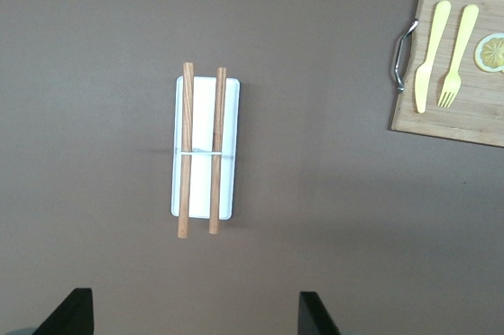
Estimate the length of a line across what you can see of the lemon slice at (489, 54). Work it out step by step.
Physical size ≈ 5.6 cm
Opposite edges: (489, 35), (489, 71)
Apparent size = 71 - 35 = 36 px
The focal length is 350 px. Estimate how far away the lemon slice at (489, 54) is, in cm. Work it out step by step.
Depth = focal length · physical size / apparent size = 350 · 5.6 / 36 = 54.4 cm
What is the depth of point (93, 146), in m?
0.61
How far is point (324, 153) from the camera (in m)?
0.60
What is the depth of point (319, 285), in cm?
62.6
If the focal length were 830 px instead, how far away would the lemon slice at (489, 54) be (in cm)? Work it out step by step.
Depth = focal length · physical size / apparent size = 830 · 5.6 / 36 = 129.1 cm
